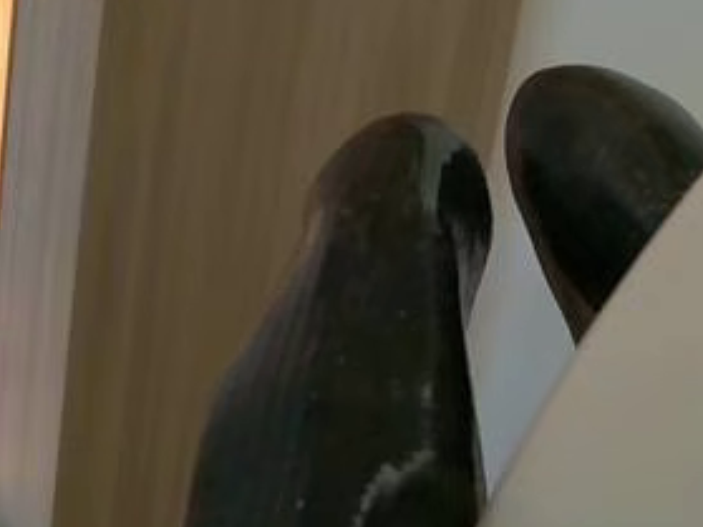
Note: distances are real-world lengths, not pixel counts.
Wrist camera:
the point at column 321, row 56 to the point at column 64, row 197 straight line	28 cm
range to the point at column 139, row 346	99 cm
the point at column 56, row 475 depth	101 cm
